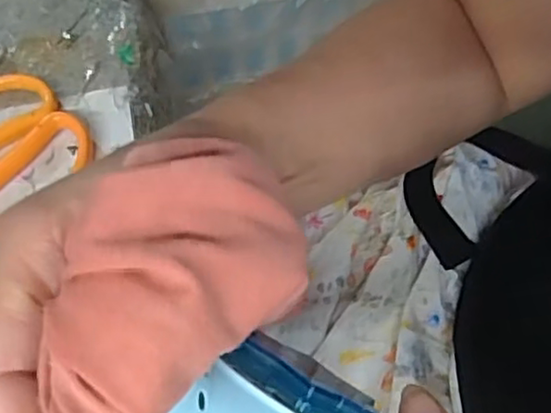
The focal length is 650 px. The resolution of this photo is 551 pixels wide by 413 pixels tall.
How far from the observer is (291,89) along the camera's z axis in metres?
0.248

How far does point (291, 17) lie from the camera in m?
0.511

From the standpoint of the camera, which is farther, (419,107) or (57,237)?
(419,107)

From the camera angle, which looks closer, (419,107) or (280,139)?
(280,139)

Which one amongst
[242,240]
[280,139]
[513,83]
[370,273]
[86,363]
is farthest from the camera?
[370,273]

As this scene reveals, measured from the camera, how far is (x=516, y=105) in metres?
0.348

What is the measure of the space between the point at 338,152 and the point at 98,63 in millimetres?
196

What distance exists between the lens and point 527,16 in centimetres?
29.1

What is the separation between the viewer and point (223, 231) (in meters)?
0.157

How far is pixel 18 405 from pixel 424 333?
0.343 m

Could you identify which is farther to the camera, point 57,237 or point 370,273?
point 370,273

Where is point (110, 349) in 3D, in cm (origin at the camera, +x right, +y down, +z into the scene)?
(-3.5, 3.0, 13.7)

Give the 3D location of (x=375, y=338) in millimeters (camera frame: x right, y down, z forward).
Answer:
(68, 90, 448)

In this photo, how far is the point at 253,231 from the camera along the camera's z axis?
0.161 meters

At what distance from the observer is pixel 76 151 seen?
36.2 cm

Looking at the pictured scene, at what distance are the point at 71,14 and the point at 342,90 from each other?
0.758ft

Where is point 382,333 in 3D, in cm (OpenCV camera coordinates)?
(7.3, 8.7, 44.8)

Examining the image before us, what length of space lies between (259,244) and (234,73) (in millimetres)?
422

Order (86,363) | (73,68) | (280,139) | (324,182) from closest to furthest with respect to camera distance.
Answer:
(86,363)
(280,139)
(324,182)
(73,68)

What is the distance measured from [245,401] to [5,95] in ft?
0.946

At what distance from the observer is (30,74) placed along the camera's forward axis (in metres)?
0.378

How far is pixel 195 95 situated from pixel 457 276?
266 millimetres

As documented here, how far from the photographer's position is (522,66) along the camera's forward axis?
313 millimetres
